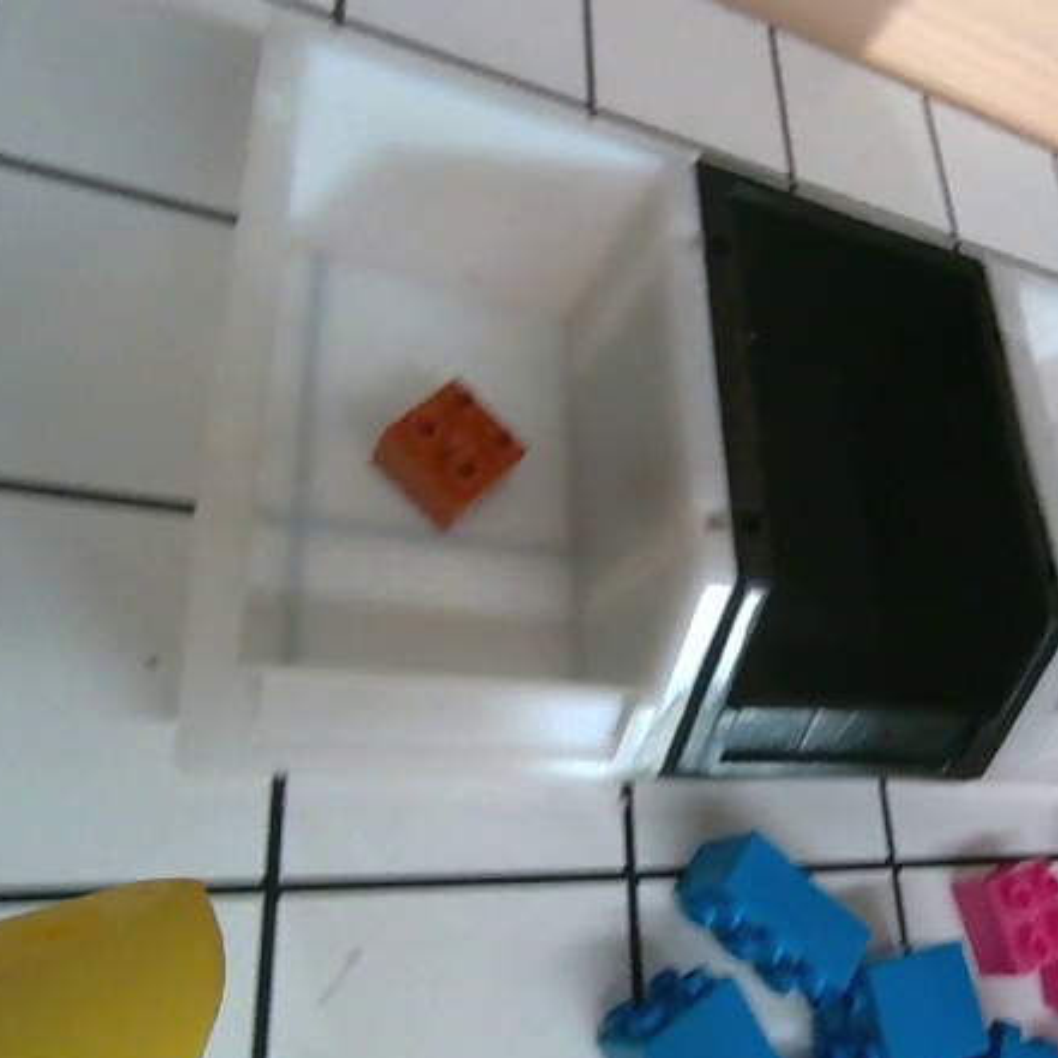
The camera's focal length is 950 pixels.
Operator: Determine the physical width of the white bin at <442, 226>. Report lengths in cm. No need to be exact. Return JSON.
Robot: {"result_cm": 12}
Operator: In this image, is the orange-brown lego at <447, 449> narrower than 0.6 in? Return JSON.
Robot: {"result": false}
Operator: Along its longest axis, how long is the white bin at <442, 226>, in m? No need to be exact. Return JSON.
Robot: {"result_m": 0.18}
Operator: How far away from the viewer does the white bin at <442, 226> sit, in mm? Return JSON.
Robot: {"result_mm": 293}
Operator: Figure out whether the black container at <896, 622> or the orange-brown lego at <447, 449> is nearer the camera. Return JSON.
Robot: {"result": "orange-brown lego"}
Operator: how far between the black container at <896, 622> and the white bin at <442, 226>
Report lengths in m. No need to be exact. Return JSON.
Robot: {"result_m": 0.21}
